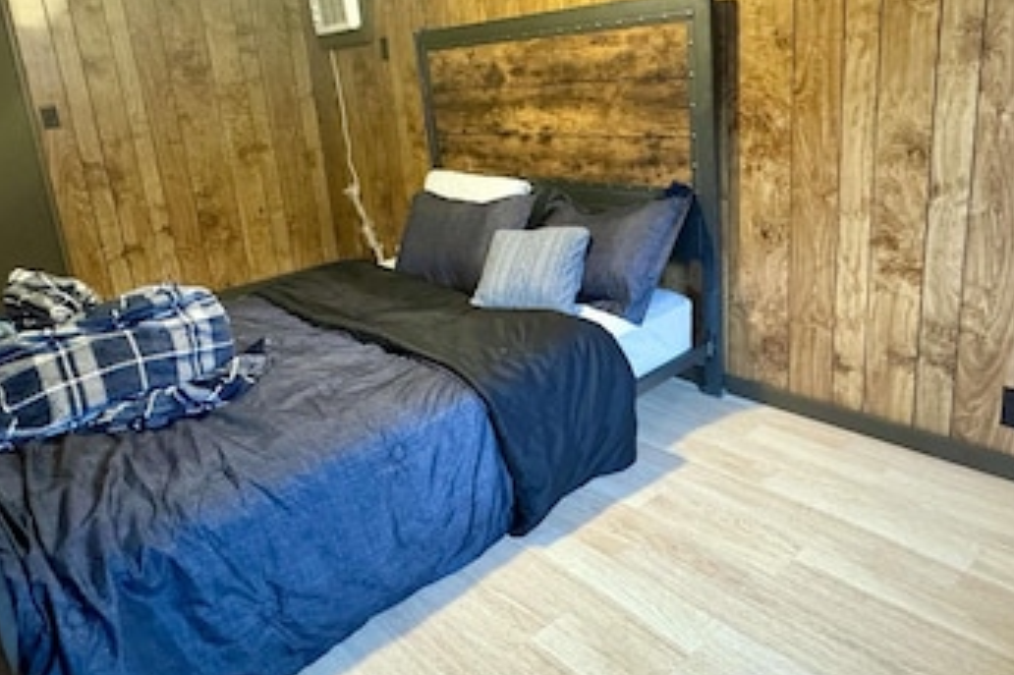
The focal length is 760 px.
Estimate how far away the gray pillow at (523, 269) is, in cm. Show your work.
Edge pixels: (481, 269), (584, 269)
Actual size ≈ 34.8 cm
Size in the image = 584 - 481 = 103 px
Depth = focal length × actual size / size in the image = 760 × 34.8 / 103 = 256.8 cm
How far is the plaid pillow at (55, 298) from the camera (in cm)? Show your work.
Edge pixels: (2, 291), (97, 303)
Actual size ≈ 30.5 cm
Size in the image = √((97 - 2)² + (303 - 291)²) = 96 px
Depth = focal length × actual size / size in the image = 760 × 30.5 / 96 = 241.5 cm
